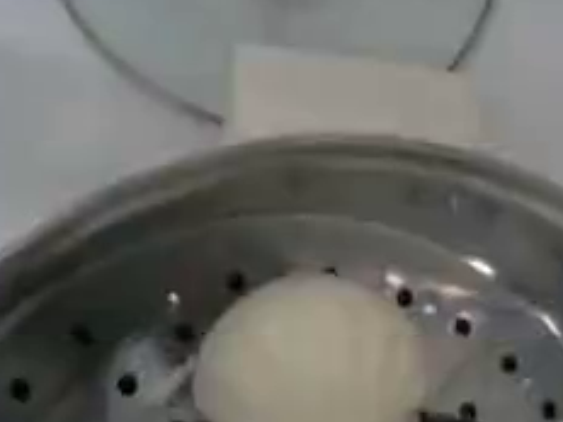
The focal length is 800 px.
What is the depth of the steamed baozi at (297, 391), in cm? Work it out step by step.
Real size ~ 6.4 cm
Edges: (192, 391), (425, 391)
Size in pixels = 425 - 192 = 233 px
Distance = focal length * real size / size in pixels = 800 * 6.4 / 233 = 22.0 cm
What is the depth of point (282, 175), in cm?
22.5
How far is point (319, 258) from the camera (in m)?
0.28
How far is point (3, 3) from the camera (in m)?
0.43
